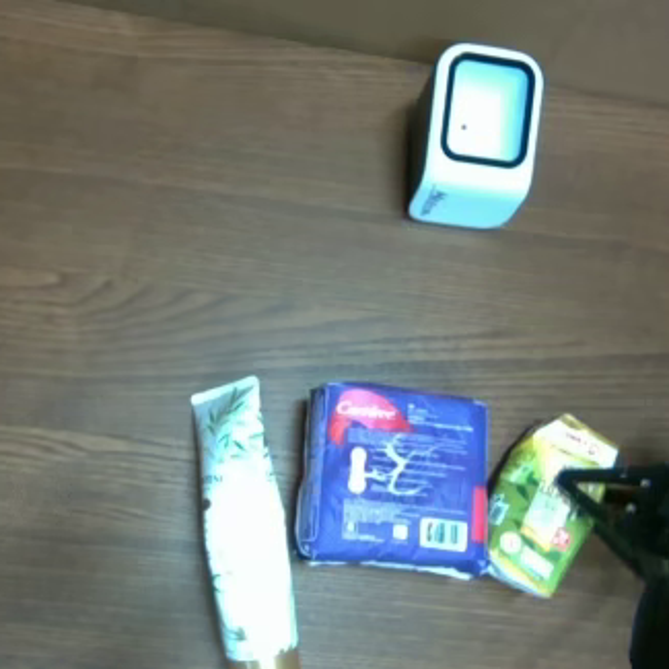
Only counting the approach direction, the tube located at (243, 523) is forward of the fingertip plane by twenty-eight centimetres.
Lining my fingers up with the tube located at (243, 523) takes a sideways move of two centimetres left.
